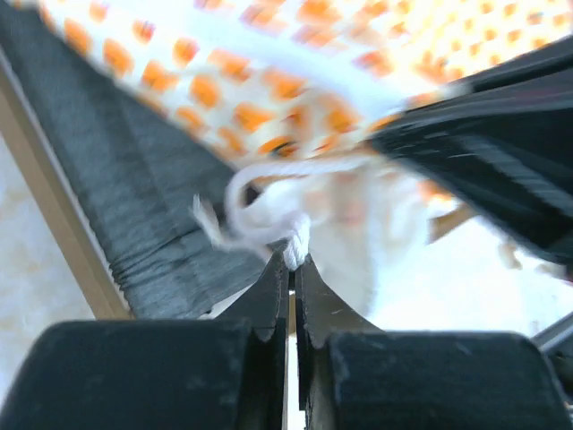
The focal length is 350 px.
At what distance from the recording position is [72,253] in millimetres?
190

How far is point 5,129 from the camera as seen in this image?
7.11 inches

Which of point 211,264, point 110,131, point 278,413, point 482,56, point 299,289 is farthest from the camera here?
point 482,56

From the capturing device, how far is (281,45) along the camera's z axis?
11.5 centimetres

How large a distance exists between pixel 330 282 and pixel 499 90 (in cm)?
10.6

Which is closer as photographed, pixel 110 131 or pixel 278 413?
pixel 278 413

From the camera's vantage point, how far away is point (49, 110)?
0.215m

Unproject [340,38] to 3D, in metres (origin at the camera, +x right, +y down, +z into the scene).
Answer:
(0.016, -0.057, 0.113)

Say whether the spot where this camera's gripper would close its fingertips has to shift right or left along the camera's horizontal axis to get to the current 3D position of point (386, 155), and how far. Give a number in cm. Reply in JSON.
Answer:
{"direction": "right", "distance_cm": 3.8}

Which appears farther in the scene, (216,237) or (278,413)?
(216,237)

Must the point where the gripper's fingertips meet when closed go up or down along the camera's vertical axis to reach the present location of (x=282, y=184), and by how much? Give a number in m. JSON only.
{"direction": "up", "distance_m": 0.033}

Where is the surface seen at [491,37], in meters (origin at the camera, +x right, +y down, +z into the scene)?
(0.173, -0.154, 0.298)

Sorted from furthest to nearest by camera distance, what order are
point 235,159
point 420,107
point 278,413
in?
1. point 235,159
2. point 420,107
3. point 278,413

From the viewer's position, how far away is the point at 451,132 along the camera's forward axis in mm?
121

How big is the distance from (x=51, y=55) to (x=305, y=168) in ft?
0.637

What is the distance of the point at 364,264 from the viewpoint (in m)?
0.154

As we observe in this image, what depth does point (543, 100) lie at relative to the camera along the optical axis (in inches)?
3.82

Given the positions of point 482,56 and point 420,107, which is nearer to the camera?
point 420,107

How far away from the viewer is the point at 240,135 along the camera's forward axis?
0.478 feet

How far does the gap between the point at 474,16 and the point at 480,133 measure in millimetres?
238

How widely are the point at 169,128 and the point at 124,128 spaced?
0.030 m

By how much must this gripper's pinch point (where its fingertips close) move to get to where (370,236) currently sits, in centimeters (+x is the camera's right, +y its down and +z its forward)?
(3.3, -1.0, 0.1)

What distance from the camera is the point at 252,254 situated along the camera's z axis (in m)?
0.273

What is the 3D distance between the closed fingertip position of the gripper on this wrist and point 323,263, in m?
0.027

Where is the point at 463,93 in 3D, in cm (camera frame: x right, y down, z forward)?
(5.9, -4.2, 11.8)

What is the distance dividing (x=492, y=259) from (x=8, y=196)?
21.85 inches

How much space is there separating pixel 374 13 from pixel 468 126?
16.2 cm
